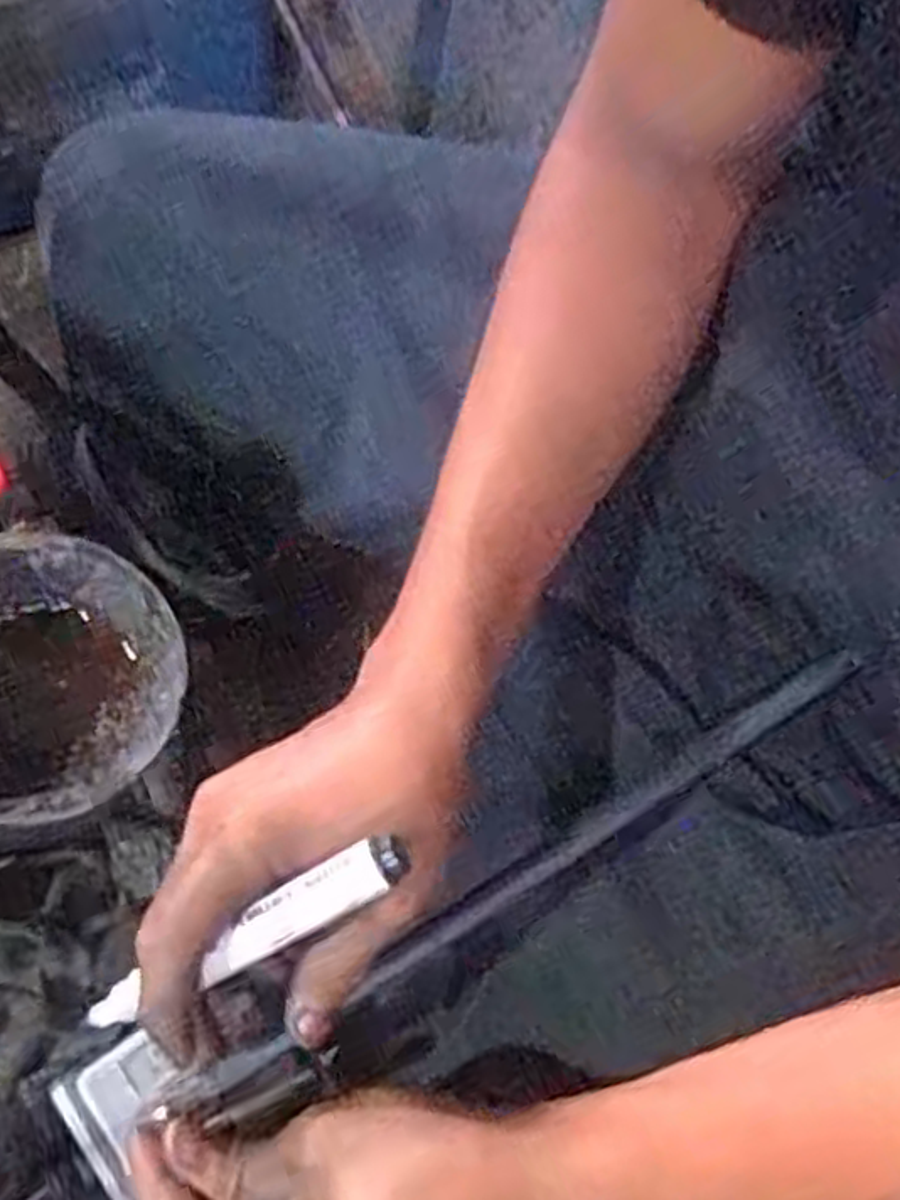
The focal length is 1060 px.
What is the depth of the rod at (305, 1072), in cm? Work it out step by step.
Edge pixels: (150, 1121), (861, 660)
Physical size ≈ 31.0 cm
Size in pixels = √((861 - 150)² + (1121 - 660)²) = 847 px
Depth = focal length × physical size / size in pixels = 1060 × 31.0 / 847 = 38.8 cm
